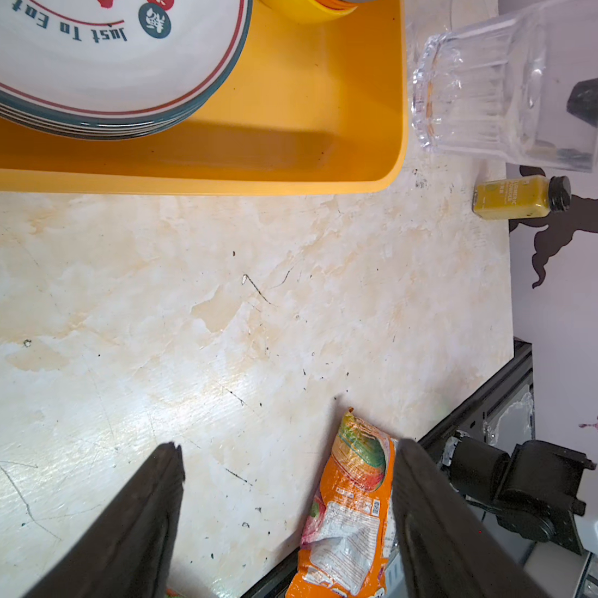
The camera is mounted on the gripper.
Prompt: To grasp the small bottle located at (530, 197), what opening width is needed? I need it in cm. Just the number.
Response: 5.0

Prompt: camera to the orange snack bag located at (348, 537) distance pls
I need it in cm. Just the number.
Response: 33.1

